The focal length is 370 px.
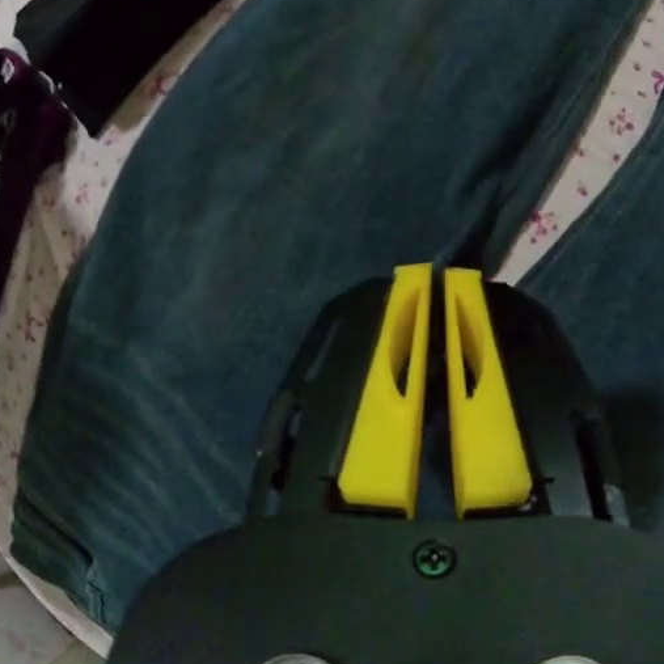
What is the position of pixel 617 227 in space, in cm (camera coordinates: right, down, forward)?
(14.7, -5.2, 14.6)

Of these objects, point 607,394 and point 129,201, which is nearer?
point 607,394

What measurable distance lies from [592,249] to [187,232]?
0.23 meters

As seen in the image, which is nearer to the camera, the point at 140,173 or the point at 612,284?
the point at 612,284

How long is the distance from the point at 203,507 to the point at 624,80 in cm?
37.4

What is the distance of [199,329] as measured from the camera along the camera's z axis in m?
0.20

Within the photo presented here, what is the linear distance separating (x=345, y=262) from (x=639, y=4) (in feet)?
0.94

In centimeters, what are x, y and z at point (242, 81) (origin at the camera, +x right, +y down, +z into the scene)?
(-6.2, -14.2, 18.8)

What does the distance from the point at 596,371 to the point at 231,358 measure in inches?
7.47

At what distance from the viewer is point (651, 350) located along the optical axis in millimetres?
142

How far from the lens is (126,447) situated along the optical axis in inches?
8.95

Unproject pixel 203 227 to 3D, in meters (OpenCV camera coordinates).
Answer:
(-0.075, -0.056, 0.204)

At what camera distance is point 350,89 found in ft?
0.57

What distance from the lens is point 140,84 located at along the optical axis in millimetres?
234

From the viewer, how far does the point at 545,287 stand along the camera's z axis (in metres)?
0.16

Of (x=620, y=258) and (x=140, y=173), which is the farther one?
(x=140, y=173)

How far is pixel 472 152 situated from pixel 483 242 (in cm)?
4.9

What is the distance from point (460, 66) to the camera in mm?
157

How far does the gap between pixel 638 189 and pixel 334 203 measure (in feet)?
0.55

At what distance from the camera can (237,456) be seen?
20.3 centimetres

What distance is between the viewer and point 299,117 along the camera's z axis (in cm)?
18.5
